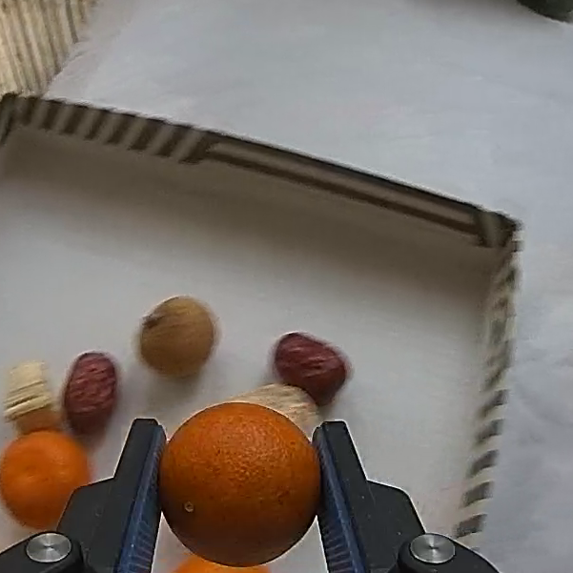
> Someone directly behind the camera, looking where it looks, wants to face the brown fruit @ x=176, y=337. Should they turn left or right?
left
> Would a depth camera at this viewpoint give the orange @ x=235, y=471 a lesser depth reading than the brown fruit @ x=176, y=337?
yes
